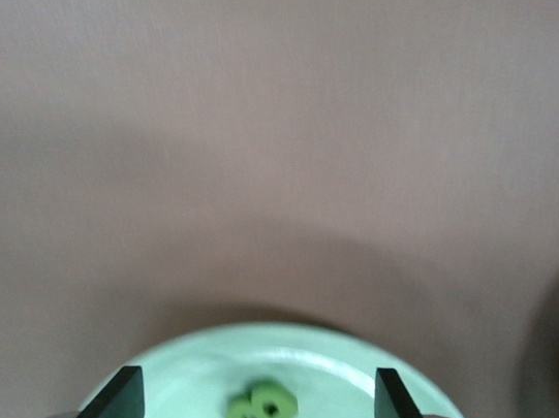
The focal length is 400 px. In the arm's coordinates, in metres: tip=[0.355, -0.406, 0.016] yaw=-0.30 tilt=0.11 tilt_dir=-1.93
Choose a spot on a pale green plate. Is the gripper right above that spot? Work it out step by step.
Pale green plate: pixel (194, 372)
Spot straight below the gripper: (262, 366)
Offset right in the image ≈ -0.031 m
Offset up in the image ≈ -0.001 m
Image right, in the arm's axes = (cos(yaw), sin(yaw)) = (cos(-0.30), sin(-0.30)) = (0.955, -0.296)
Image up, in the arm's axes = (-sin(yaw), cos(yaw)) = (0.296, 0.955)
Move = offset right * image right + offset up * image up = -0.031 * (0.955, -0.296) + (-0.001) * (0.296, 0.955) = (-0.030, 0.008) m
New position = tip + move = (0.355, -0.406) + (-0.030, 0.008) = (0.325, -0.398) m
Distance to move = sqrt((-0.030)^2 + 0.008^2) = 0.031 m
Lined up (within 0.02 m)? 0.031 >= 0.02, so no
